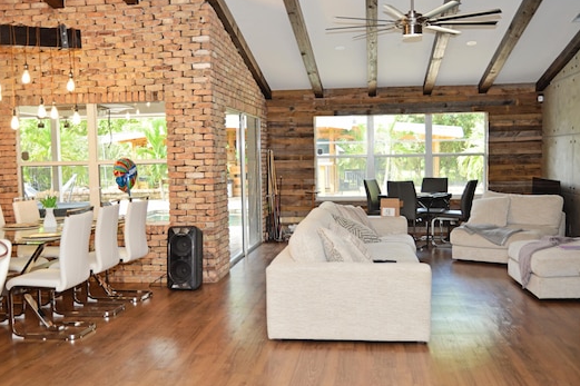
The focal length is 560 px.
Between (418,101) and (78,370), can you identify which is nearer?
(78,370)

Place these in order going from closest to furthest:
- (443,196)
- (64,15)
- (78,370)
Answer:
(78,370), (64,15), (443,196)

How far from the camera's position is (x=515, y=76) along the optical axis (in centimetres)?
909

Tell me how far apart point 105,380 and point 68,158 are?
12.8ft

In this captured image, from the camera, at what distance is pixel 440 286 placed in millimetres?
5998

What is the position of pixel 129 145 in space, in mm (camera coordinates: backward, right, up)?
(-6676, -1902, 568)

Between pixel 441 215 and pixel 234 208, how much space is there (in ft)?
10.3

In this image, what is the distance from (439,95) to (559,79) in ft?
6.19

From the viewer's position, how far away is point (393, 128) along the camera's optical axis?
33.4 ft

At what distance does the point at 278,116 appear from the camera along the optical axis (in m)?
9.99

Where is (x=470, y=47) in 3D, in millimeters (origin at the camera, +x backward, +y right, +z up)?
(-7905, 2556, 2066)

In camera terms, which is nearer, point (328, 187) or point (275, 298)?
point (275, 298)

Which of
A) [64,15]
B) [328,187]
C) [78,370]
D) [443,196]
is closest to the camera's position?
[78,370]

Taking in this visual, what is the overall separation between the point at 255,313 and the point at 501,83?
6.51 meters

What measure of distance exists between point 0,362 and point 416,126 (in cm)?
784

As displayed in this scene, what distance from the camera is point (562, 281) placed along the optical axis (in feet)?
17.4

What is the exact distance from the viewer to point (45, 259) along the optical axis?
5735 mm

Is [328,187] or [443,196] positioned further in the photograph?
[328,187]

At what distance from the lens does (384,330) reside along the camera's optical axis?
4.09 metres

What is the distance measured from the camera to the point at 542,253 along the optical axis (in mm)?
5423

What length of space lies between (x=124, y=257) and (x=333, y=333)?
239 centimetres

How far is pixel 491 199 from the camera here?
7720 millimetres

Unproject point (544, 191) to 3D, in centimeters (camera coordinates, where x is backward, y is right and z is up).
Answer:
(-842, 386, 2)
